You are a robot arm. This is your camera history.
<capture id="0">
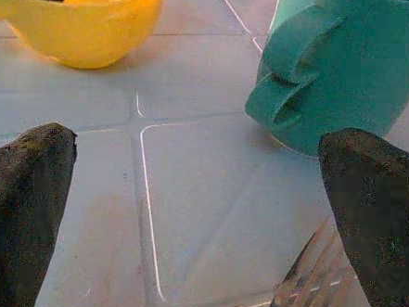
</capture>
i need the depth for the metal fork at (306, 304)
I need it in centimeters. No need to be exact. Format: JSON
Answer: {"estimate_cm": 14}
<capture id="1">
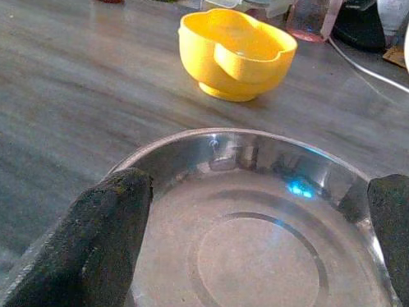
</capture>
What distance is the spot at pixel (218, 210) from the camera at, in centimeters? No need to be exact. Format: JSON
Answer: {"estimate_cm": 19}
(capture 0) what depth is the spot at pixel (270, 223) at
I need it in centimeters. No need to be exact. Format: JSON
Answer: {"estimate_cm": 17}
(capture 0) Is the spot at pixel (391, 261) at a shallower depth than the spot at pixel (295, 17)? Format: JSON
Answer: {"estimate": true}
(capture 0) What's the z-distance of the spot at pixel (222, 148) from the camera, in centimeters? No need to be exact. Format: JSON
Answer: {"estimate_cm": 20}
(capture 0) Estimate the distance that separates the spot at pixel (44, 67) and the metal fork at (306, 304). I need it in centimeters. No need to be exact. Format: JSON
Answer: {"estimate_cm": 19}
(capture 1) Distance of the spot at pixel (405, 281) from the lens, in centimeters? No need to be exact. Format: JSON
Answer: {"estimate_cm": 8}
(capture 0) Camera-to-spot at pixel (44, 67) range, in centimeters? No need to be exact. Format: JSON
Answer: {"estimate_cm": 23}
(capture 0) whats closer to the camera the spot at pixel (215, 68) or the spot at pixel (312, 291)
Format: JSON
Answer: {"estimate": "spot at pixel (312, 291)"}
